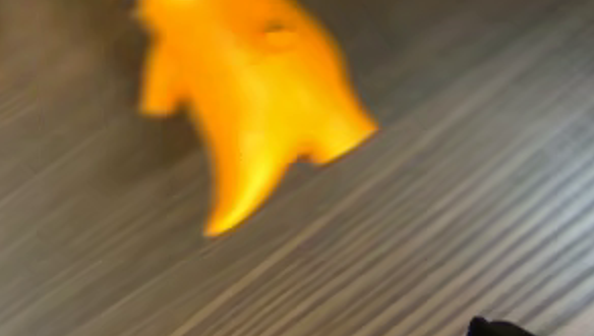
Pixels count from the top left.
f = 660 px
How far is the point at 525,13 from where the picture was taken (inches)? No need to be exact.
13 in

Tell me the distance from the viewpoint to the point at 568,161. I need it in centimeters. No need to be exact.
33 cm

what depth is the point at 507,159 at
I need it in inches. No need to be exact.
13 in

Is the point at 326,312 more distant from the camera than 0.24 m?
Yes

